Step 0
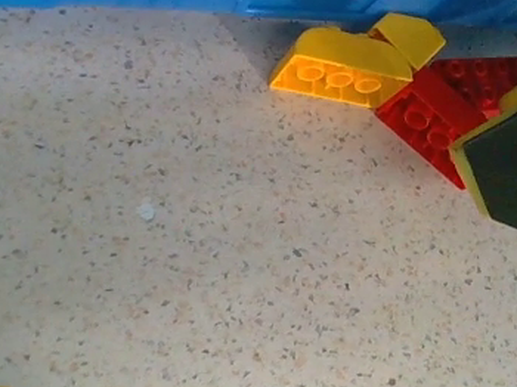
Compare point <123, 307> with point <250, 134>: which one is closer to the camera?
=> Point <123, 307>
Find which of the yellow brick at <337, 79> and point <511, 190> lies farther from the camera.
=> The yellow brick at <337, 79>
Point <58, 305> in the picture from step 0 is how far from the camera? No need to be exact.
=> Roughly 9 inches
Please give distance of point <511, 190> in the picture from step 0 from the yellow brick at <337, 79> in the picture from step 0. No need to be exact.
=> Roughly 4 inches
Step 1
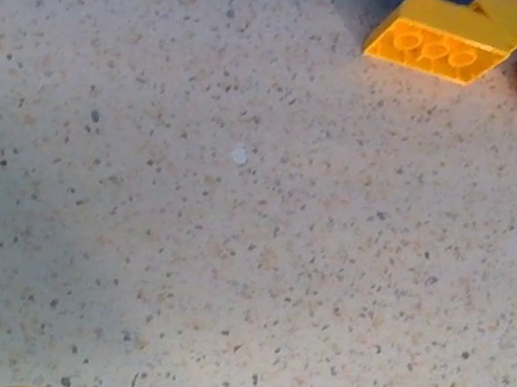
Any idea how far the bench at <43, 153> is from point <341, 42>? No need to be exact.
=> Roughly 6 inches
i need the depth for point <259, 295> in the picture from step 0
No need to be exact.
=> Roughly 10 inches
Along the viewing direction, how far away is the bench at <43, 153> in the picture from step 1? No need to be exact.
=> Roughly 9 inches
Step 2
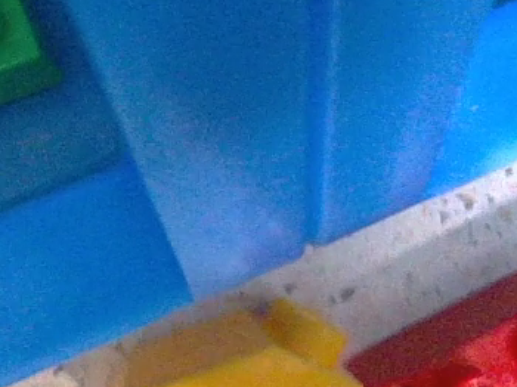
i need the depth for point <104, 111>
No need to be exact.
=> Roughly 4 inches
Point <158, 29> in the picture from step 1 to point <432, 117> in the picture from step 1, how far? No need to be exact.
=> Roughly 6 inches
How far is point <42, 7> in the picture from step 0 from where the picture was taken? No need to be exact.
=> Roughly 9 inches
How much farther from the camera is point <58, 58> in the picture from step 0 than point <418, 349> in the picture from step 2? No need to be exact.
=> 6 inches
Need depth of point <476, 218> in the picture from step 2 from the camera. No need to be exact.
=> Roughly 5 inches
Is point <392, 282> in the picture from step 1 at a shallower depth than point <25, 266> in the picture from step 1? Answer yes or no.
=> No
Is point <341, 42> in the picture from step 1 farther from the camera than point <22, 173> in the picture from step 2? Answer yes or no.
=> Yes
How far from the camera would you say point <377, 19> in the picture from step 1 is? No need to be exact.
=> Roughly 12 inches
